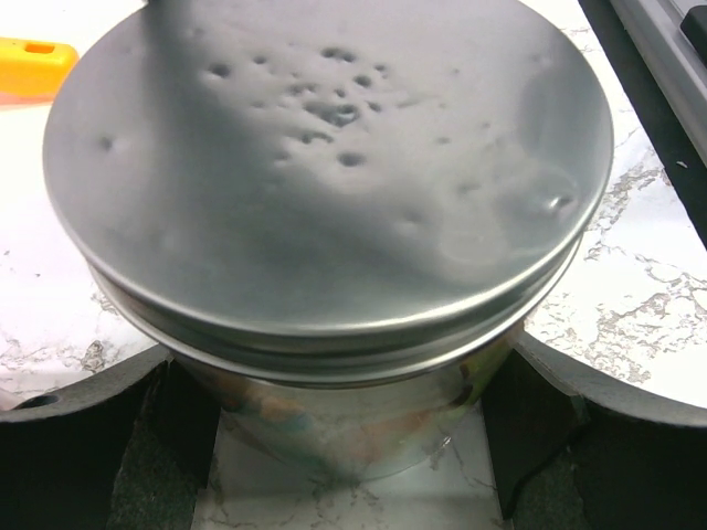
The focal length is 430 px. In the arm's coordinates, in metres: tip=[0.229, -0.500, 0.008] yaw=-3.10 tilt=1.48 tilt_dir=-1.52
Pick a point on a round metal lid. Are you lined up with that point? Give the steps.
Round metal lid: pixel (293, 168)
Where the gripper would land if lowered straight down: (354, 320)
Gap right in the image ≈ -0.002 m
Gap up in the image ≈ -0.026 m, after correcting for the viewing angle (in raw pixels, the point is above the landing spot)
Image right, in the arm's axes = (cos(yaw), sin(yaw)) = (cos(-3.10), sin(-3.10)) = (-0.999, -0.042)
Image up, in the arm's axes = (-sin(yaw), cos(yaw)) = (0.042, -0.999)
Move = gap right · image right + gap up · image up = -0.002 · (-0.999, -0.042) + (-0.026) · (0.042, -0.999) = (0.001, 0.026) m
New position = tip + move = (0.229, -0.500) + (0.001, 0.026) = (0.230, -0.474) m
Distance to move = √(0.001² + 0.026²) = 0.026 m
Lined up (within 0.02 m)? 0.026 ≥ 0.02, so no
